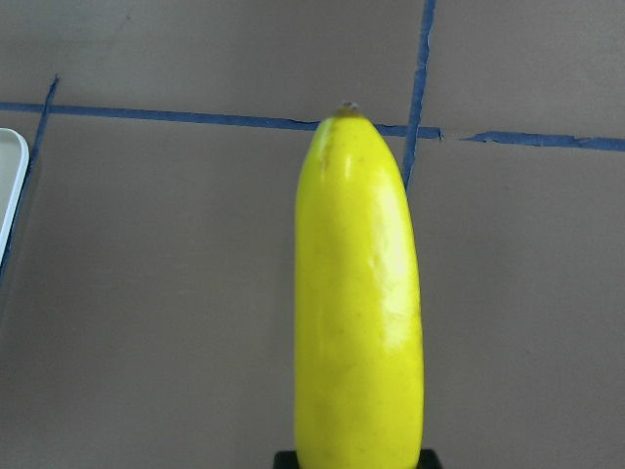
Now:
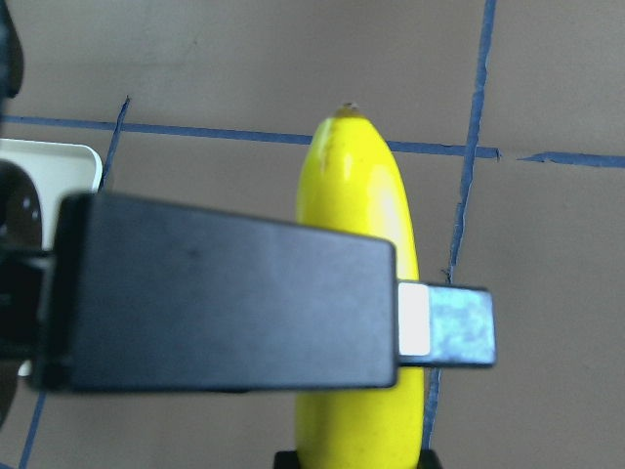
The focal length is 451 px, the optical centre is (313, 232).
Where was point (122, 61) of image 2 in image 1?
[50, 38]
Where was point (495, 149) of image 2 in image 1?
[437, 130]
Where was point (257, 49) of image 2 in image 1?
[194, 25]
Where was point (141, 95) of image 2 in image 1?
[70, 74]
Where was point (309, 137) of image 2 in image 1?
[248, 118]
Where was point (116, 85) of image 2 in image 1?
[44, 64]
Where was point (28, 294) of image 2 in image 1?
moved
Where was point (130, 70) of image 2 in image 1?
[59, 48]
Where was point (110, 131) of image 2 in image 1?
[38, 113]
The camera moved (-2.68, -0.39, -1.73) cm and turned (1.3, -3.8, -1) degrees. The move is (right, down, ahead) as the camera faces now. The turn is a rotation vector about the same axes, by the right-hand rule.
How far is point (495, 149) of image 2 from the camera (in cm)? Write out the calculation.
Same point in image 1: (437, 130)
Lens distortion: small
With the camera's turn undone = (437, 130) rotated by (-1.3, 3.8, 1) degrees = (471, 141)
Parallax in x = 471 - 495 = -24 px
Pixels from centre = 471 - 313 = 158 px
Depth = (focal length · move right - pixels from centre · move ahead) / parallax = (451 · (-2.68) - 158 · (-1.73)) / (-24) = (-1208.68 - (-273.34)) / (-24) = -935.34 / (-24) = 39.0 cm
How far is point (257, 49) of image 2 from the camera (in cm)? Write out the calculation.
Same point in image 1: (194, 25)
Lens distortion: small
With the camera's turn undone = (194, 25) rotated by (-1.3, 3.8, 1) degrees = (230, 38)
Parallax in x = 230 - 257 = -27 px
Pixels from centre = 230 - 313 = -83 px
Depth = (focal length · move right - pixels from centre · move ahead) / parallax = (451 · (-2.68) - (-83) · (-1.73)) / (-27) = (-1208.68 - 143.59) / (-27) = -1352.27 / (-27) = 50.1 cm
